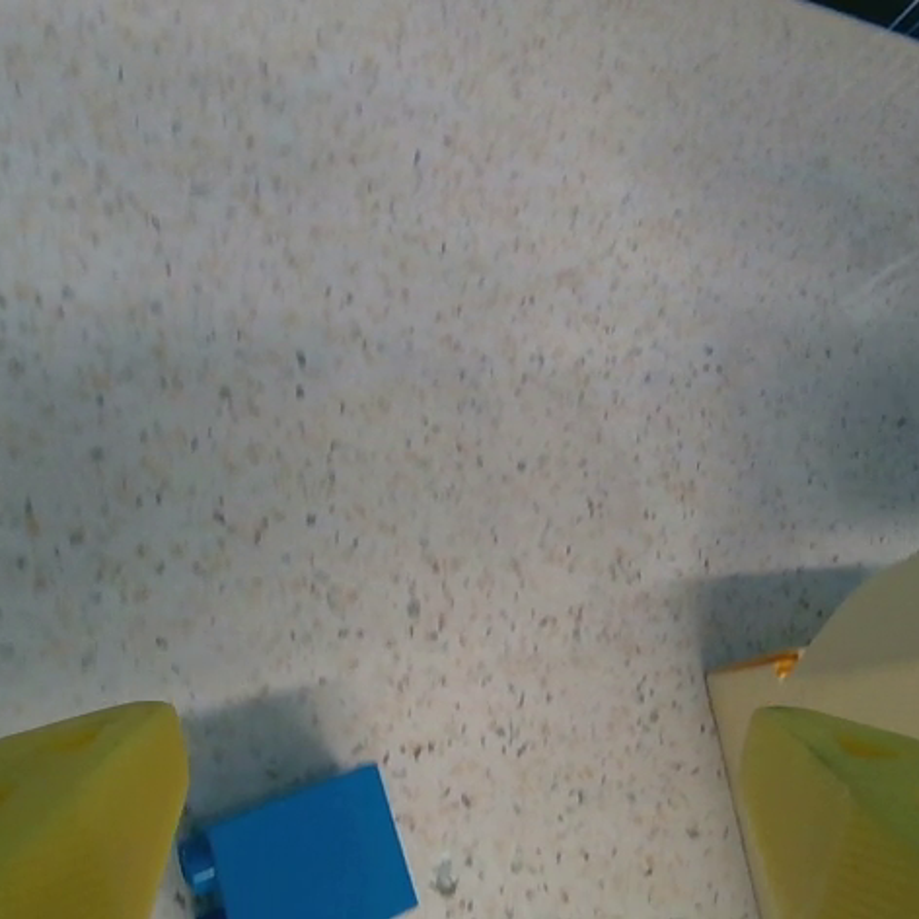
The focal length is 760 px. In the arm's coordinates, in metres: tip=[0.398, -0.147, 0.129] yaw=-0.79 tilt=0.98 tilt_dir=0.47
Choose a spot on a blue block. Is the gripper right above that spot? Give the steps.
Blue block: at (310, 861)
Spot straight below the gripper: (273, 781)
Offset right in the image ≈ 0.004 m
Offset up in the image ≈ -0.016 m
Image right, in the arm's axes = (cos(yaw), sin(yaw)) = (cos(-0.79), sin(-0.79)) = (0.704, -0.710)
Image up, in the arm's axes = (-sin(yaw), cos(yaw)) = (0.710, 0.704)
Move = offset right × image right + offset up × image up = 0.004 × (0.704, -0.710) + (-0.016) × (0.710, 0.704) = (-0.009, -0.014) m
New position = tip + move = (0.398, -0.147) + (-0.009, -0.014) = (0.389, -0.161) m
Length of the move = √((-0.009)² + (-0.014)²) = 0.017 m
Lined up (within 0.02 m)? 0.017 < 0.02, so yes
